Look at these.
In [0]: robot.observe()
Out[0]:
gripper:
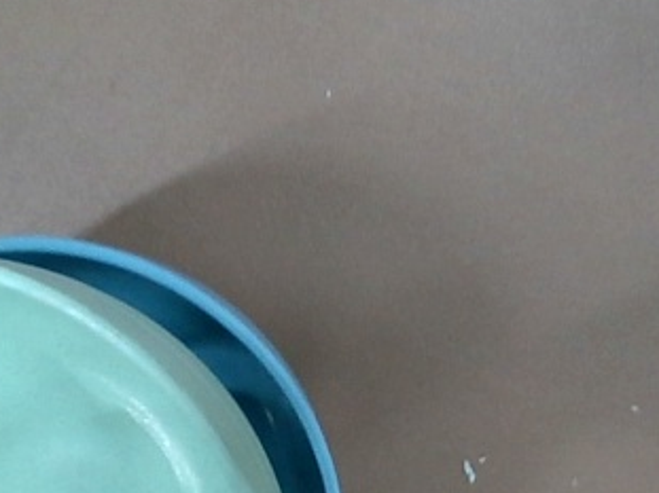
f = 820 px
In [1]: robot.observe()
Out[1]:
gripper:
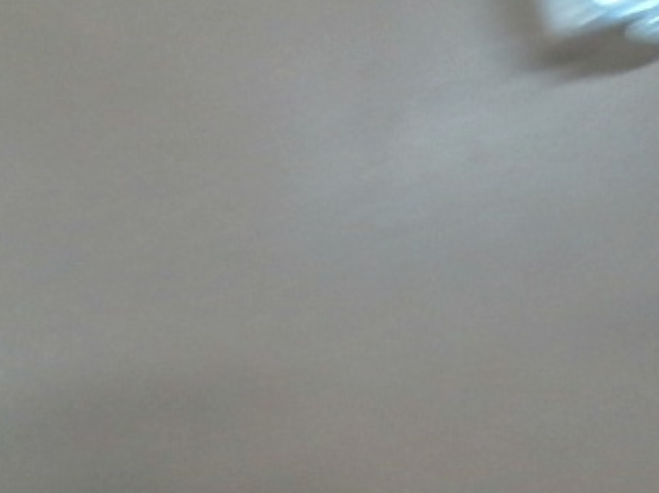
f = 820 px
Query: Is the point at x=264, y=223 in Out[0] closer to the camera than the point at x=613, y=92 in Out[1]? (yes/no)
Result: Yes
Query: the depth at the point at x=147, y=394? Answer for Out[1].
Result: About 47.2 cm
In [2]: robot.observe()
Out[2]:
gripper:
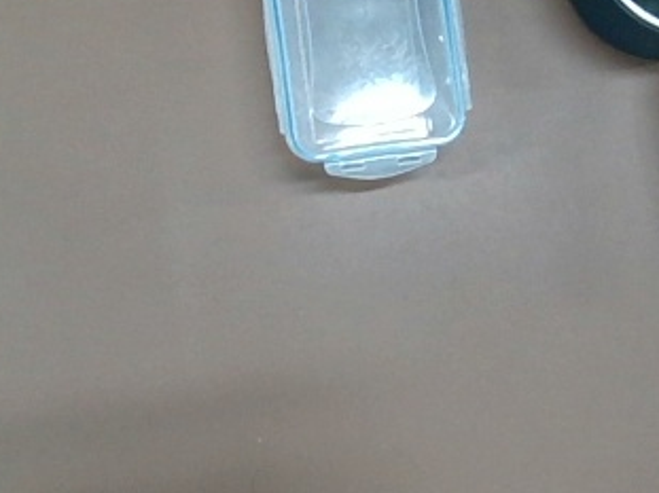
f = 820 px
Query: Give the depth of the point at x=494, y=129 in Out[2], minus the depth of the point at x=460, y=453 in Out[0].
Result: 44.4 cm
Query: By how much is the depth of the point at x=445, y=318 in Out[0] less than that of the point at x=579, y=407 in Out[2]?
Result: 44.0 cm
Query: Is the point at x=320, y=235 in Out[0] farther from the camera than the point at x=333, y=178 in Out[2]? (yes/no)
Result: No
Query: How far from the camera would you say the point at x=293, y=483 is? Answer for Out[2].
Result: About 65.5 cm
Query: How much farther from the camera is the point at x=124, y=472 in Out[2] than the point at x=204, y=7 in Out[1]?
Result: 17.8 cm
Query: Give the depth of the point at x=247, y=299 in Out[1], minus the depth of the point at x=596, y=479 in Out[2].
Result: -17.6 cm
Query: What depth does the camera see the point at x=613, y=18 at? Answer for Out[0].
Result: About 20.4 cm
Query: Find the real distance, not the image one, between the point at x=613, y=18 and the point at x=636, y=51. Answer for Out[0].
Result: About 1.0 cm
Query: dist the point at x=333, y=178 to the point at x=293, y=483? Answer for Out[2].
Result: About 24.8 cm
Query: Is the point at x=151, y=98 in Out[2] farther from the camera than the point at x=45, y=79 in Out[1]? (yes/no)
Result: Yes
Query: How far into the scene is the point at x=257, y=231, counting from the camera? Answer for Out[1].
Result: About 47.8 cm
